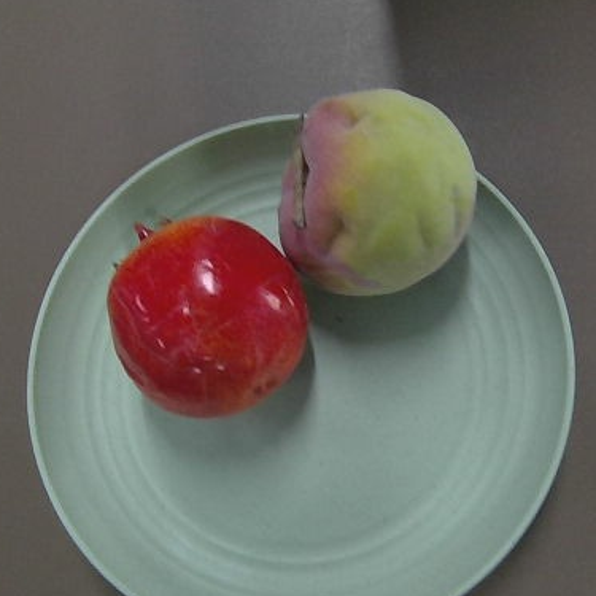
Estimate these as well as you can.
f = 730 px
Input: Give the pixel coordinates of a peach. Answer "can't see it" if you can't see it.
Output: x=380, y=189
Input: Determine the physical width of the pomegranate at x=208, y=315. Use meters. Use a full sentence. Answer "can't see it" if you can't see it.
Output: The real width of the pomegranate at x=208, y=315 is roughly 0.075 m.
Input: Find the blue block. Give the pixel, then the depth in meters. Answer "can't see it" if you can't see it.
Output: can't see it
